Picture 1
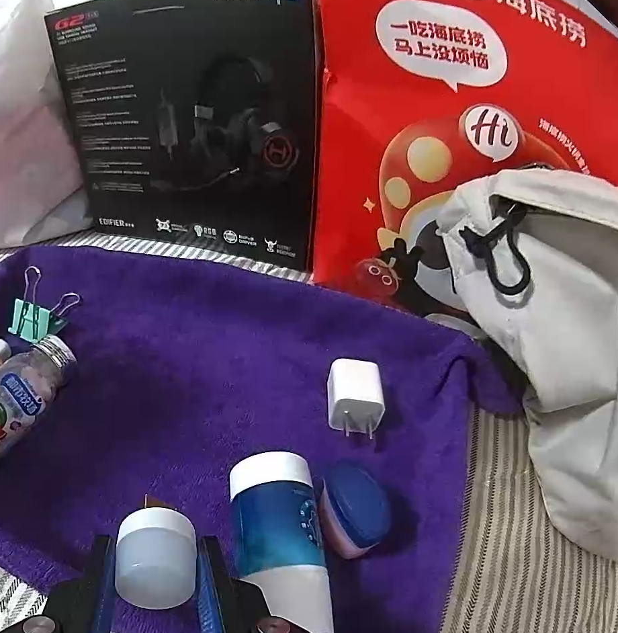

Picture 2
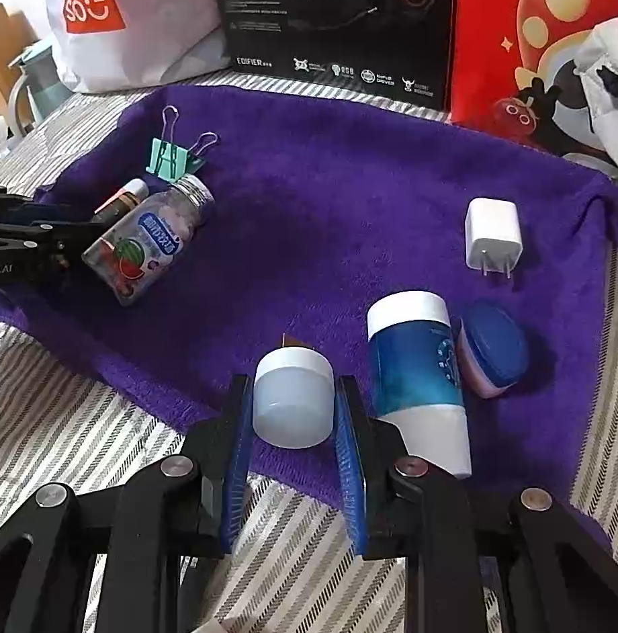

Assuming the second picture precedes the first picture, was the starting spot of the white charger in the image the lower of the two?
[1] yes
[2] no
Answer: 2
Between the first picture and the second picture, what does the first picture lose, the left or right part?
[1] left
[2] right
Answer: 1
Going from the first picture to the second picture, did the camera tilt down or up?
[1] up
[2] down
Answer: 2
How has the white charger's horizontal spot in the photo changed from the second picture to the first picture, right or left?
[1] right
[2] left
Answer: 2
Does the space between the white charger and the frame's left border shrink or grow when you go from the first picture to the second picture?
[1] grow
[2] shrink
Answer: 1
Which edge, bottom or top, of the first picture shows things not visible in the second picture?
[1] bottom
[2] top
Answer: 2
